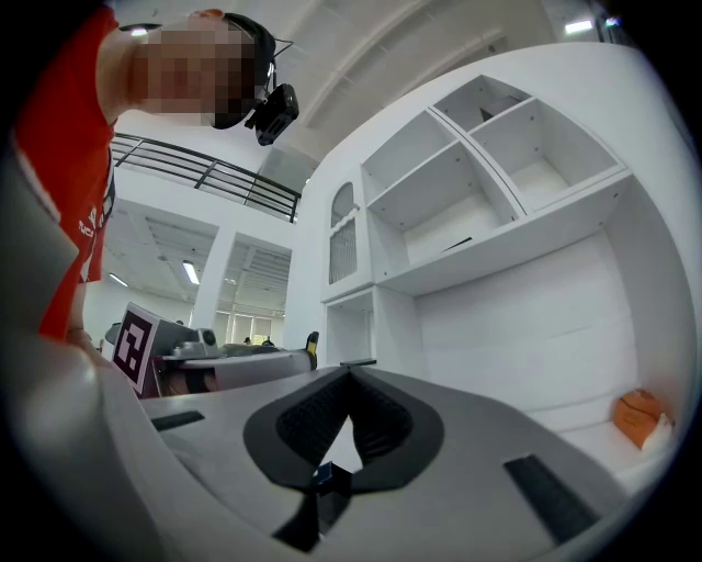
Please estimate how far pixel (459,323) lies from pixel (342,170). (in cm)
163.7cm
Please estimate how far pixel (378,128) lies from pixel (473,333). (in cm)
166.9cm
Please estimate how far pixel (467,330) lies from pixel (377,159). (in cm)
79.3cm
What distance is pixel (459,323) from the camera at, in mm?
467mm
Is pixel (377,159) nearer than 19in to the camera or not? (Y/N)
N
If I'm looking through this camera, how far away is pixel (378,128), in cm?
115.8cm
